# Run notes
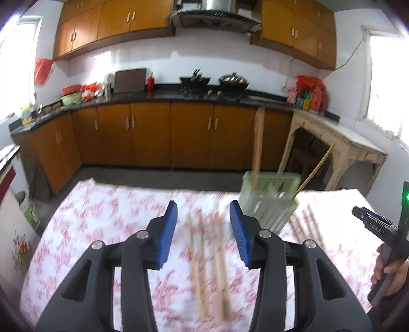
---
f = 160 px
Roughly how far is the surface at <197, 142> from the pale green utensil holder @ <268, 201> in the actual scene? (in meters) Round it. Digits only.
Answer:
1.2
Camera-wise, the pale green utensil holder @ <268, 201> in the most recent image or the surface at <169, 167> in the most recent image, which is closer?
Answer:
pale green utensil holder @ <268, 201> in the most recent image
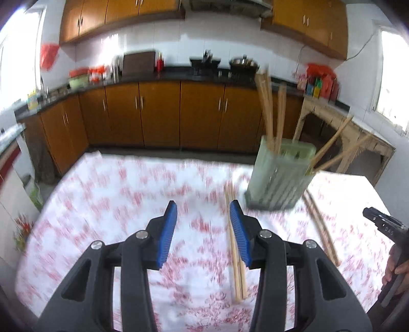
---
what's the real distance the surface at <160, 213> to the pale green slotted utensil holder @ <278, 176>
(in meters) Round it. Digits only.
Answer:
0.2
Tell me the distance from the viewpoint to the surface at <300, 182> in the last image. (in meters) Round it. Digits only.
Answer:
0.3
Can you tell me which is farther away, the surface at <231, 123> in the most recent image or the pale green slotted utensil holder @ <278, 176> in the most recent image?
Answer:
surface at <231, 123> in the most recent image
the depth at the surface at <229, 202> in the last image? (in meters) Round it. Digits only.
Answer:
0.3
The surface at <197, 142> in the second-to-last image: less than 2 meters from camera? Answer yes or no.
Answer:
yes
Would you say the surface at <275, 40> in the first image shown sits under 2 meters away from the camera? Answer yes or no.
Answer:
yes
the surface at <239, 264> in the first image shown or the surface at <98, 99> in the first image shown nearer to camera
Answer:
surface at <239, 264> in the first image shown
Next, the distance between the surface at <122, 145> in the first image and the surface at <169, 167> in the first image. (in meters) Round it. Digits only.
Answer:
0.5
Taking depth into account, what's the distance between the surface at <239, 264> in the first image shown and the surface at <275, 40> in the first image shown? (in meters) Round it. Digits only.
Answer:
1.8
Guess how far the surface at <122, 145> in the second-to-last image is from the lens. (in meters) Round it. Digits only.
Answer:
1.4
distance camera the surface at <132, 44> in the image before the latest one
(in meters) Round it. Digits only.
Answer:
1.3
